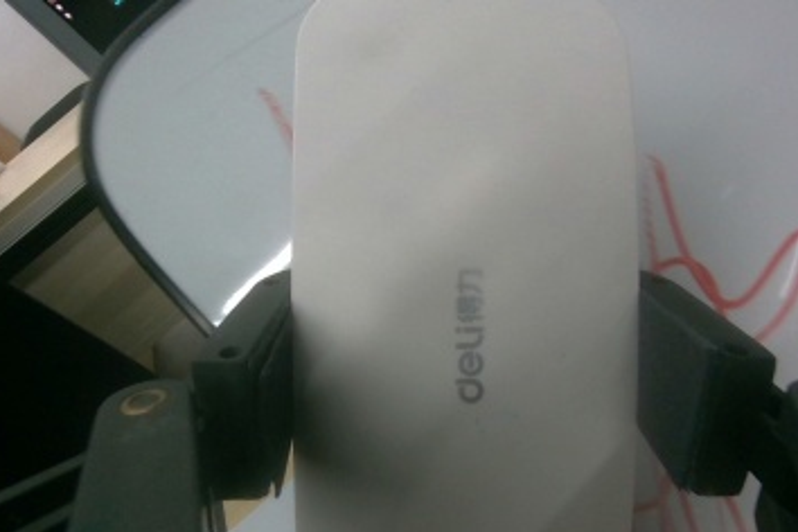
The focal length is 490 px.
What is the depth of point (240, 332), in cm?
7.6
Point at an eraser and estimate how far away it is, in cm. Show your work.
Position in the image: (465, 226)
Opposite edges: (294, 270), (636, 270)
Span in pixels = 636 - 294 = 342 px
Actual span ≈ 6.0 cm
Depth = focal length * actual span / span in pixels = 490 * 6.0 / 342 = 8.6 cm
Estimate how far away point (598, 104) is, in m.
0.086
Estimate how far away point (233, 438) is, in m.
0.070
